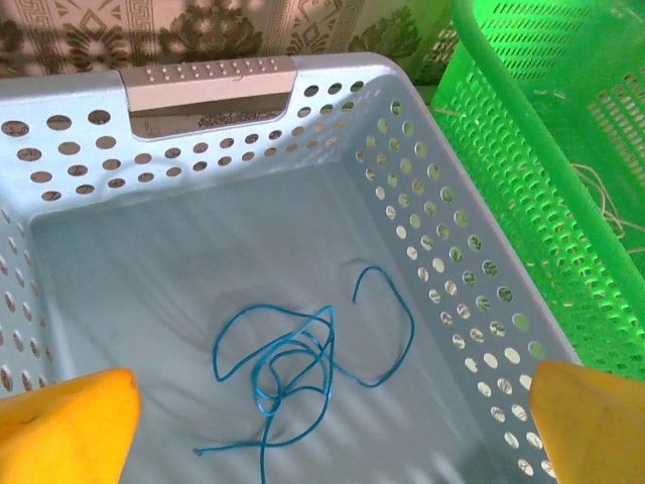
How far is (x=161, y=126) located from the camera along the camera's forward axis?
192 mm

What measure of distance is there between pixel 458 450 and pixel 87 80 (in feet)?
0.85

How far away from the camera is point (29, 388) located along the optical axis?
0.446ft

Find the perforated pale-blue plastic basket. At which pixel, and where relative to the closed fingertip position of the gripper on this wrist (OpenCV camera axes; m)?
(428, 237), offset (0.058, -0.037, 0.136)

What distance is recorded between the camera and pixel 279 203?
9.91 inches

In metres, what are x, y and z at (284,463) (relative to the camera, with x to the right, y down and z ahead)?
(-0.021, 0.110, 0.194)

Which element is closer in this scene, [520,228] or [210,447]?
[210,447]

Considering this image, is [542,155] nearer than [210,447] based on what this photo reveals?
No

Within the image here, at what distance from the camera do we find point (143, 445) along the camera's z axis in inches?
6.98

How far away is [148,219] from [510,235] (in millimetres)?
237

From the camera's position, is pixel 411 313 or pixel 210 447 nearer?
pixel 210 447

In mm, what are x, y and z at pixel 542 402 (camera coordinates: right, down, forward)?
(50, 37, 89)

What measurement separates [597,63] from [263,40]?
32.8cm

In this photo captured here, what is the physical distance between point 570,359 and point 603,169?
289 mm

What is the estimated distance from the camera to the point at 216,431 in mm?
189

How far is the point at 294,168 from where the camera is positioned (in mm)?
265

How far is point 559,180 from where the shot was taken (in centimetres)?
20.9

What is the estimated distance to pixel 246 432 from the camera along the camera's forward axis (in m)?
0.19
